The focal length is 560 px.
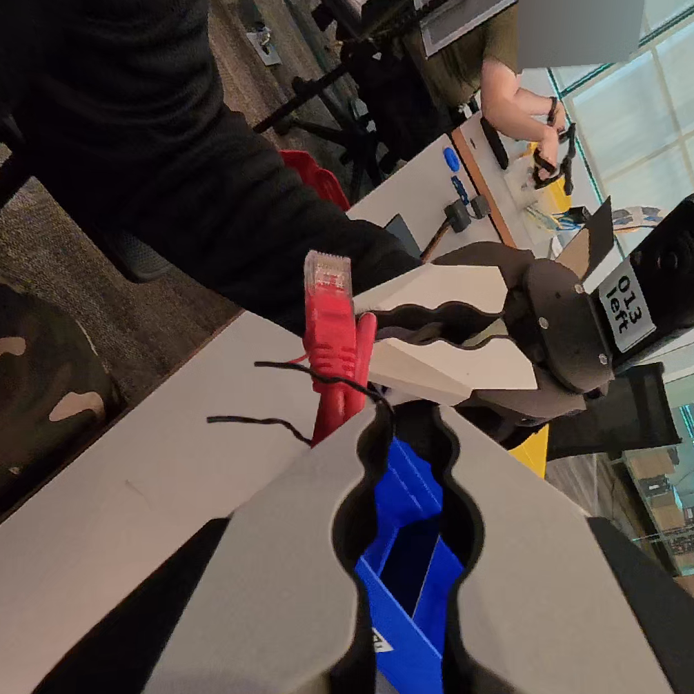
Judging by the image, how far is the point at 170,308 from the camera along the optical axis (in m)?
1.62

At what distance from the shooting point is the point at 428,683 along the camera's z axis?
0.55 metres

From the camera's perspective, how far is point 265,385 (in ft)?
2.15

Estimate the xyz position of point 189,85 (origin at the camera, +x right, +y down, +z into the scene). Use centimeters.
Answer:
(-9.6, -15.8, 41.4)

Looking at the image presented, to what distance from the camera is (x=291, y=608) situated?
73 millimetres

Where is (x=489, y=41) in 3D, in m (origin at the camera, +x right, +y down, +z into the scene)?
(0.504, -0.996, 2.105)

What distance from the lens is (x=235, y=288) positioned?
0.46 metres

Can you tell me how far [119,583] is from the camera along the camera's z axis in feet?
1.38

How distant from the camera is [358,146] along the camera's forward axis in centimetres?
261.3

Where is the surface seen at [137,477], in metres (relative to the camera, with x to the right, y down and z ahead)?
(-0.173, 0.114, 0.477)

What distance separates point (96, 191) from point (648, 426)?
5.405 ft

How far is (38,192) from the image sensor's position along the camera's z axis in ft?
4.74

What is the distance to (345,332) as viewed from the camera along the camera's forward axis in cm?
15.1
